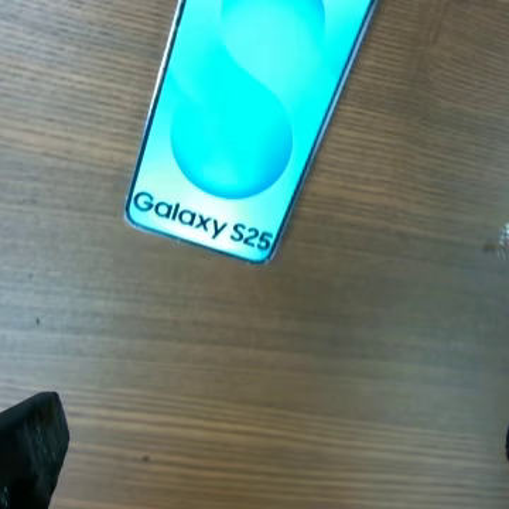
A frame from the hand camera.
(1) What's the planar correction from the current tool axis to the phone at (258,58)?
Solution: 0.5 in to the left / 2.5 in up
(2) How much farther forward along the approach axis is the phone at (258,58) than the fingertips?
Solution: 4.9 in
